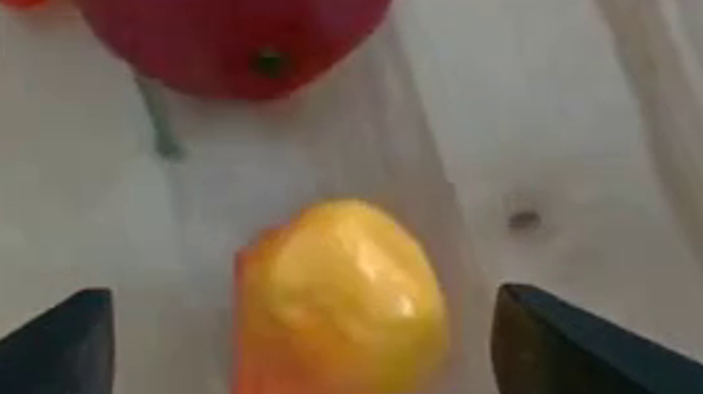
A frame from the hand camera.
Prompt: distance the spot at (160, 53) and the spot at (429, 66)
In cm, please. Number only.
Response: 5.1

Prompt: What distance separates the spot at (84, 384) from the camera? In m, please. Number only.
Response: 0.089

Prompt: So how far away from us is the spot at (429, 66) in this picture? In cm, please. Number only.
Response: 13.9

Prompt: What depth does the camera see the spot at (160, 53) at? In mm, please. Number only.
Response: 103

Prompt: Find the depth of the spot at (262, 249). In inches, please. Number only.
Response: 4.5

